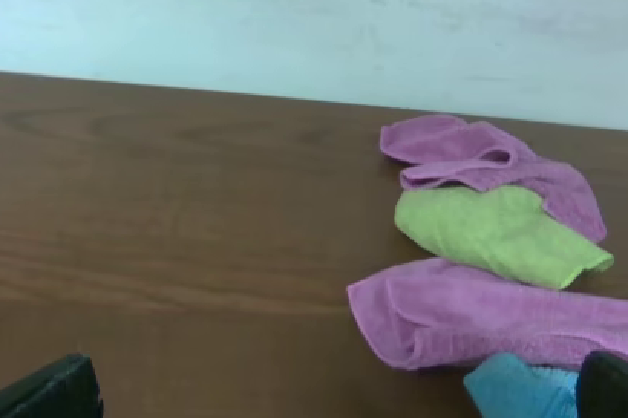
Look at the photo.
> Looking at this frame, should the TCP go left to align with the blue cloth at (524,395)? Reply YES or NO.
NO
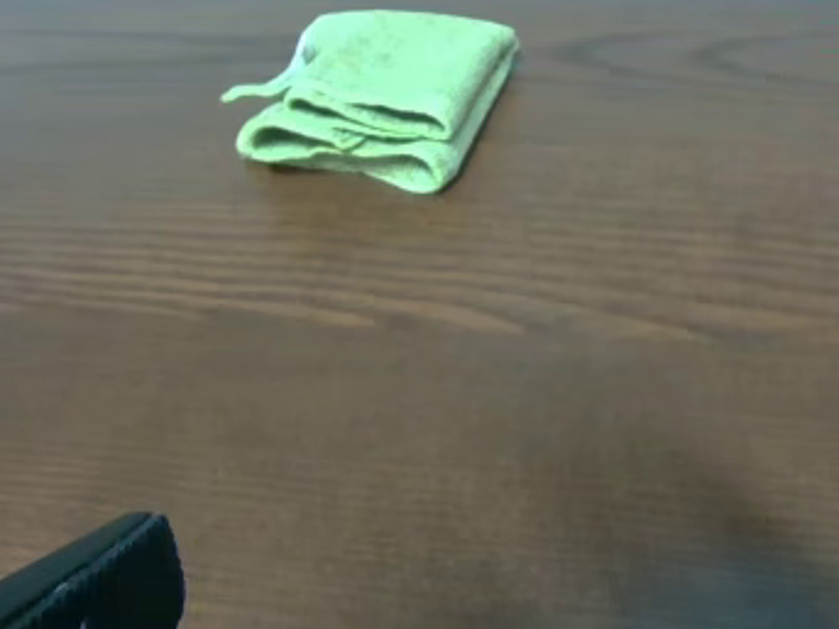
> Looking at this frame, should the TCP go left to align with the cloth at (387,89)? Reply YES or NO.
YES
